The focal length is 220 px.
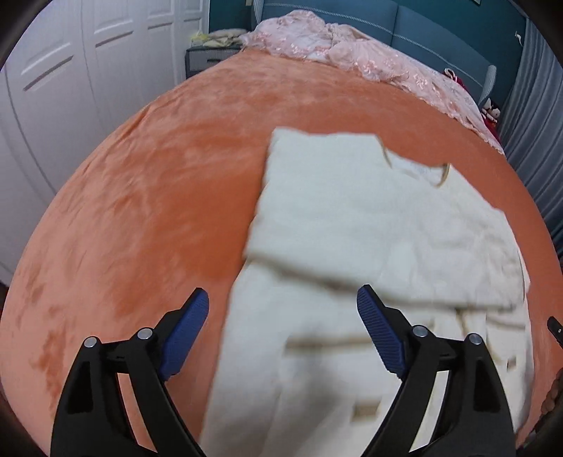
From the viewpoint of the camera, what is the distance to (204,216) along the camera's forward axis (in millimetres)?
222

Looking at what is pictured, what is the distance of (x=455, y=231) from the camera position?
0.775 feet

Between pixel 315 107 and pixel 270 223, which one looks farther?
pixel 315 107

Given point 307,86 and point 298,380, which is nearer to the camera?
point 298,380

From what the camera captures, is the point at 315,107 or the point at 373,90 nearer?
the point at 315,107

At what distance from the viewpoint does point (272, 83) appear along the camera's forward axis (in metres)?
0.51

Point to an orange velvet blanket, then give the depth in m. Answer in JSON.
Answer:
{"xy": [158, 210], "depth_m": 0.216}

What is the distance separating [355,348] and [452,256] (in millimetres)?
184

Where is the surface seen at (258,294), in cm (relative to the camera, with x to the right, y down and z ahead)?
(-1.7, 4.9, 15.6)

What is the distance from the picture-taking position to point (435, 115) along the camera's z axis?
2.226ft

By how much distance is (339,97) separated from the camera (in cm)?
51.0

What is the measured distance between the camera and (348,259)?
0.18 m

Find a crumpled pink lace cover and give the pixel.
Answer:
(352, 52)

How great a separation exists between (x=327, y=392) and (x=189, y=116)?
449 mm

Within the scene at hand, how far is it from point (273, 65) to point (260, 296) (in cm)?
83.0

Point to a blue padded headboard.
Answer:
[404, 31]

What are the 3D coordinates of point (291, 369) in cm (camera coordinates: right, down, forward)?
(0.7, 9.8, 12.7)

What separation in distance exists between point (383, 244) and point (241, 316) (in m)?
0.15

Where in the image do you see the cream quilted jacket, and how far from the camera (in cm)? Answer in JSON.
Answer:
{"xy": [352, 229], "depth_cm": 20.1}

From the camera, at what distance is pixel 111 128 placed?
2.449 ft

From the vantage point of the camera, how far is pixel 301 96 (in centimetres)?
46.8
